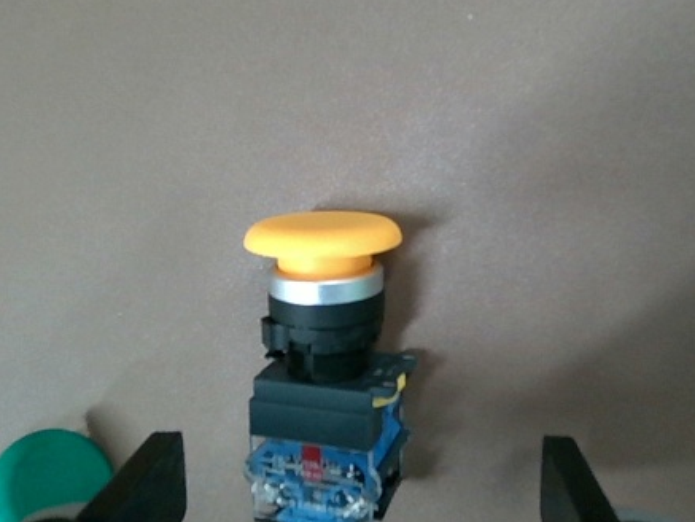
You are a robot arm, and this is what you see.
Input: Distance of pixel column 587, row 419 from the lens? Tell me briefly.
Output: 15.9 cm.
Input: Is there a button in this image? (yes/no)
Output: yes
